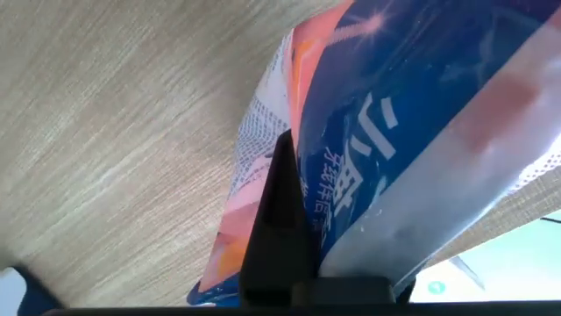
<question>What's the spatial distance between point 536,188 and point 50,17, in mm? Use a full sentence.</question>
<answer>The real-world distance between point 536,188 and point 50,17 is approximately 340 millimeters.</answer>
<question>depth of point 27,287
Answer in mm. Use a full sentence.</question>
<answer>The camera sees point 27,287 at a depth of 275 millimeters.</answer>
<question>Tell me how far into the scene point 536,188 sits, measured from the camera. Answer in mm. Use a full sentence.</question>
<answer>Seen from the camera, point 536,188 lies at a depth of 185 millimeters.</answer>
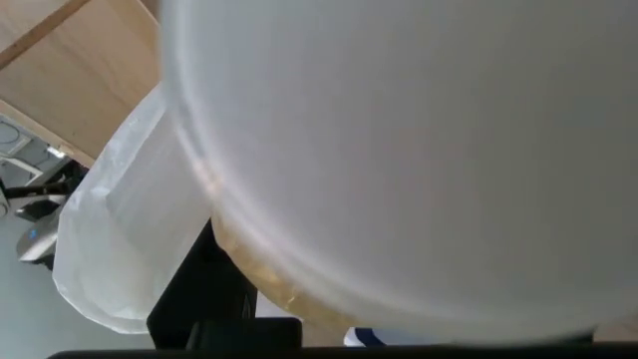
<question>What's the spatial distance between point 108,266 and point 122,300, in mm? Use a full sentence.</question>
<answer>The real-world distance between point 108,266 and point 122,300 is approximately 34 millimeters.</answer>
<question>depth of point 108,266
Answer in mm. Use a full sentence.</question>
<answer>The camera sees point 108,266 at a depth of 298 millimeters.</answer>
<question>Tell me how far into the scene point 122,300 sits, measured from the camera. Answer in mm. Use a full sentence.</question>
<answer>Seen from the camera, point 122,300 lies at a depth of 299 millimeters.</answer>
